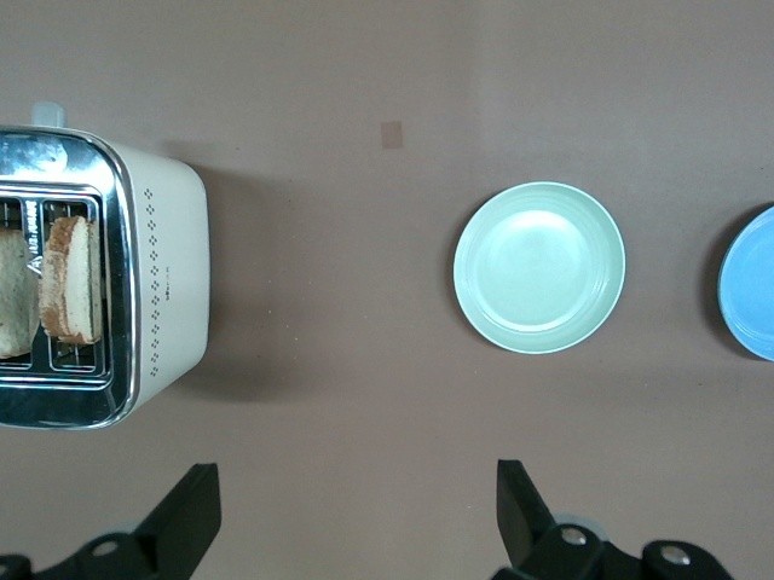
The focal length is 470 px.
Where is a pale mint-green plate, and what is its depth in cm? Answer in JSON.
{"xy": [538, 259], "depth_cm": 55.3}
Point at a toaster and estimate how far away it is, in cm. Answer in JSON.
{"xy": [143, 199], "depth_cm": 39.0}
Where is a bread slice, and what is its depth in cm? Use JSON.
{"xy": [70, 284], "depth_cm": 34.4}
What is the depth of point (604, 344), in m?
0.576
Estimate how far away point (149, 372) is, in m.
0.414
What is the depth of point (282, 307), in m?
0.564
